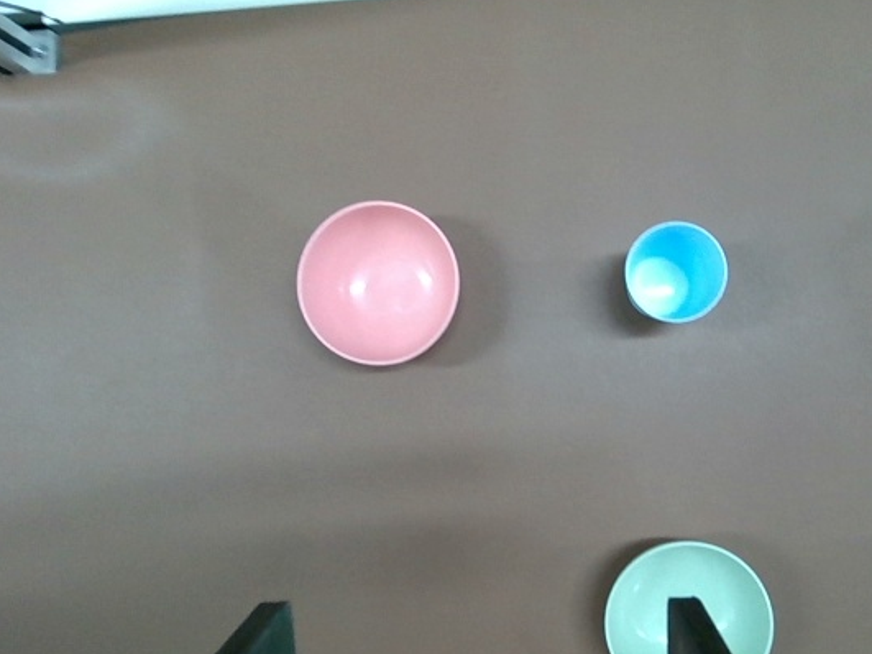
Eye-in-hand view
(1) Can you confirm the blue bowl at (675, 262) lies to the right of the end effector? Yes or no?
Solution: Yes.
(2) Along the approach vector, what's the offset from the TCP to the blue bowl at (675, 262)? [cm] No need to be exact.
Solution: 40 centimetres.
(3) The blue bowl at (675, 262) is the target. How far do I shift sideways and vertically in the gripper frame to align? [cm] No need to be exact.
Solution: Right 14 centimetres / up 11 centimetres.
